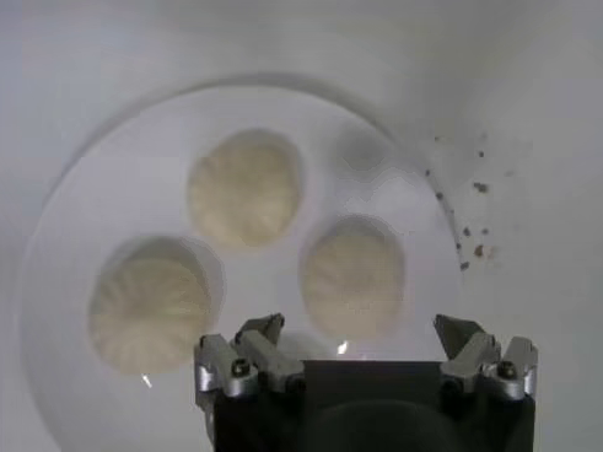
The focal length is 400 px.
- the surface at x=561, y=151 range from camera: 34.1 centimetres.
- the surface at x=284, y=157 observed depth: 31.8 centimetres.
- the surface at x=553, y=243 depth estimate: 33.6 centimetres.
